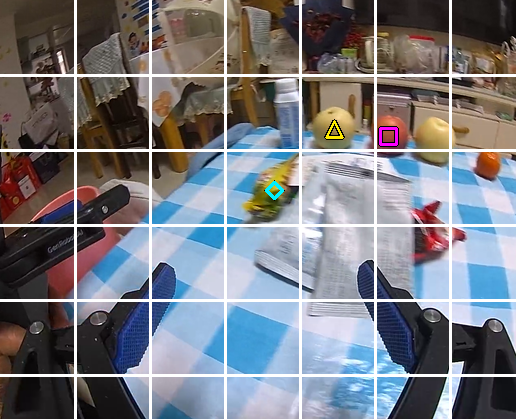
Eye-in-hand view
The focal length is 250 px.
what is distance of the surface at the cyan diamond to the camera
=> About 287 mm
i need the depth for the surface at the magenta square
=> About 378 mm
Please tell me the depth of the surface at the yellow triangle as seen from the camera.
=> About 416 mm
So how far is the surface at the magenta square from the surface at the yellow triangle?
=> About 99 mm
